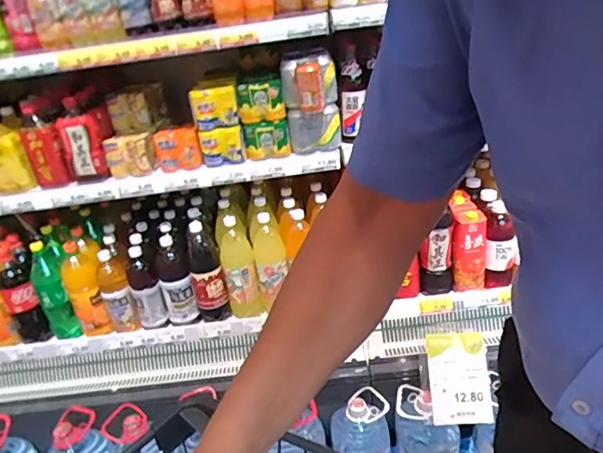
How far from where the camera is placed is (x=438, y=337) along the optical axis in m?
1.076

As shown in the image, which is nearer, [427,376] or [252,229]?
[427,376]

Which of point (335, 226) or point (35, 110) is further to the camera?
point (35, 110)

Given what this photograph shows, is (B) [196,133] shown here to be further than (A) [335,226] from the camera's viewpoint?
Yes

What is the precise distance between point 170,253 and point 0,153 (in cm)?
46.9

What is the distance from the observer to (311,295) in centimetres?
37.4

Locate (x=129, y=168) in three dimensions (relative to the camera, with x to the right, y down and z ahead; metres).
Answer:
(-0.415, -0.139, 1.121)

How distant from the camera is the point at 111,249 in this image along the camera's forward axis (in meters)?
1.226

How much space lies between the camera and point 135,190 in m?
1.133

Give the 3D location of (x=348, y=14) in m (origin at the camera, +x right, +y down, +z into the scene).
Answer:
(0.100, -0.447, 0.978)

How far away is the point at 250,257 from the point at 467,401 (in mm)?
620

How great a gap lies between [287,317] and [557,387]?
207 millimetres

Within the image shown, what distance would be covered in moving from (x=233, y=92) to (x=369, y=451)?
87.8 centimetres

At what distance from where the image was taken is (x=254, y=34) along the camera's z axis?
1.006 meters

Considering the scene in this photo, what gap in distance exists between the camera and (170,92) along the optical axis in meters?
1.284

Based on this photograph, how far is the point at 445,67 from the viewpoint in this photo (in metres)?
0.310

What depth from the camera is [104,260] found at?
116.8 cm

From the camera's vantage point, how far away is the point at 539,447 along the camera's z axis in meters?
0.496

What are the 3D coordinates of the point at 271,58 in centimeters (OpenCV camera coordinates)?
(-8.0, -44.7, 123.4)

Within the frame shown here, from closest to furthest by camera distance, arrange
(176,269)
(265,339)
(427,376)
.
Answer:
(265,339), (427,376), (176,269)

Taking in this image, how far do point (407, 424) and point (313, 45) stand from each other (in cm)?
96.7

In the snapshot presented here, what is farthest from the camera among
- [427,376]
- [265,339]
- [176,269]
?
[176,269]

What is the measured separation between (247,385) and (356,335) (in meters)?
0.096
